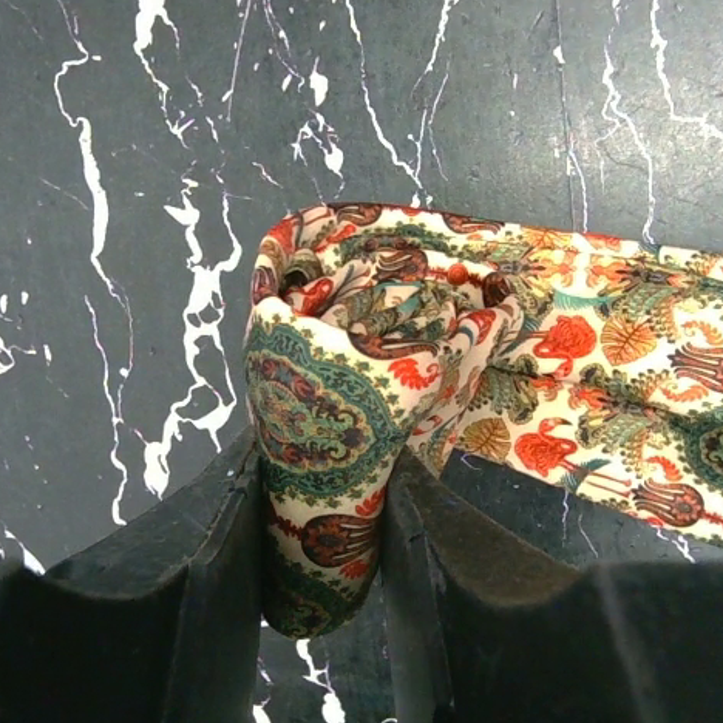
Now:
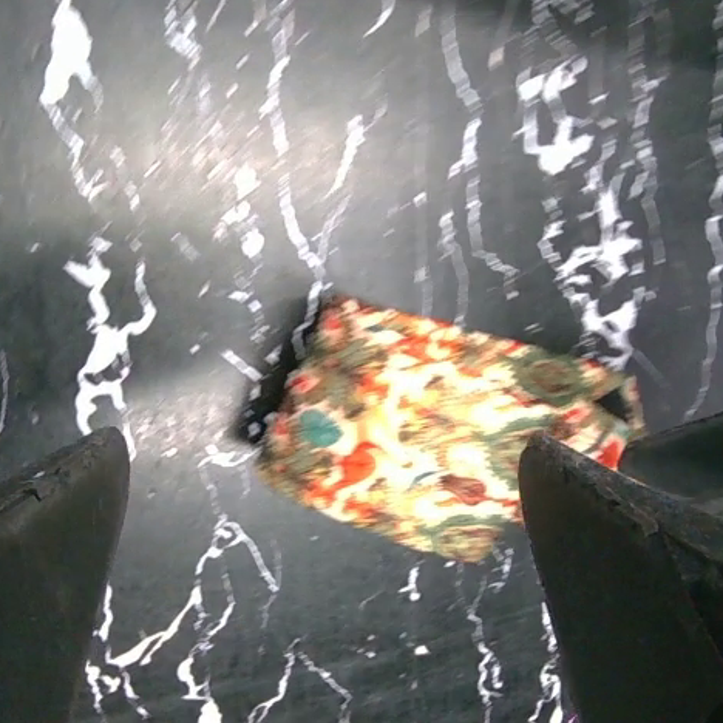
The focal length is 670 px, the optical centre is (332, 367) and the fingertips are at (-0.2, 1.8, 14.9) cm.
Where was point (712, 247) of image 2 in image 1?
out of view
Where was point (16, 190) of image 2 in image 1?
[123, 144]
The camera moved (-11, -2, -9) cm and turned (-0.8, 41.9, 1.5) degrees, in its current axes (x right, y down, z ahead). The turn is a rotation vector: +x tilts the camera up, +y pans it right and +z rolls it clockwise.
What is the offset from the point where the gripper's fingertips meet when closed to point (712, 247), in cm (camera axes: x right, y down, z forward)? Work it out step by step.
Same point in image 1: out of view, so can't triangulate
Depth ≈ 31.6 cm
Right of the camera ≈ 18.2 cm
Down from the camera ≈ -5.7 cm
From the fingertips = (right, down, depth) - fingertips = (18.2, -5.7, 31.6) - (-0.2, 1.8, 14.9) = (18.4, -7.5, 16.7) cm
Is that point where the fingertips would close? no
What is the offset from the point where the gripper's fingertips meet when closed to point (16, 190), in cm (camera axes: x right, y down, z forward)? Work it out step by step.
Same point in image 1: (123, 144)
Lens distortion: small
Corrected for the turn = (123, 144) rotated by (0.8, -41.9, -1.5) degrees = (-817, -48)
Disparity in x = -817 - 16 = -833 px
Pixels from centre = -817 - 332 = -1149 px
Depth = (focal length · move right - pixels from centre · move ahead) / disparity = (670 · (-11) - (-1149) · (-9)) / (-833) = (-7370 - 10341) / (-833) = -17711 / (-833) = 21.3 cm
Right of the camera = (x - centre x) · depth / focal length = (16 - 332) · 21.3 / 670 = -10.0 cm
Down from the camera = (y - centre y) · depth / focal length = (190 - 367) · 21.3 / 670 = -5.6 cm
From the fingertips = (right, down, depth) - fingertips = (-10.0, -5.6, 21.3) - (-0.2, 1.8, 14.9) = (-9.8, -7.4, 6.4) cm
Is that point where the fingertips would close? no
